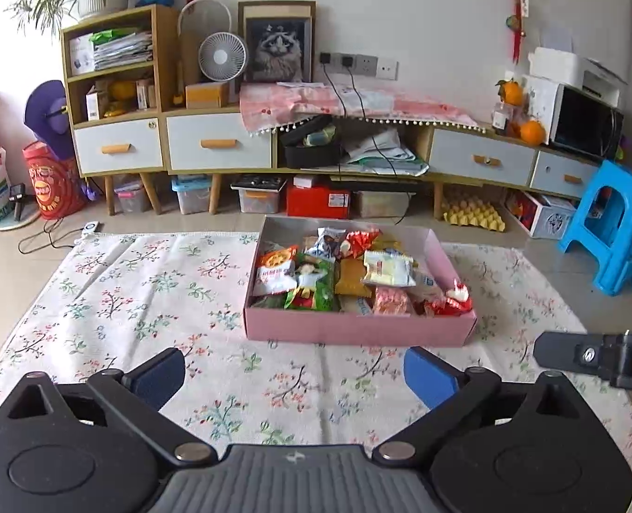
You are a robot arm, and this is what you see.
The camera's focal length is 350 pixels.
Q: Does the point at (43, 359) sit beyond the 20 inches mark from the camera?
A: no
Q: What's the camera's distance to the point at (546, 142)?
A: 108.5 centimetres
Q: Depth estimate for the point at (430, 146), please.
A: 112.6 centimetres
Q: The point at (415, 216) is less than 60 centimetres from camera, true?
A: no
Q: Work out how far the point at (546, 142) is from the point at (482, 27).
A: 54.7 centimetres
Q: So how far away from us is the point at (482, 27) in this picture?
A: 109.4 centimetres
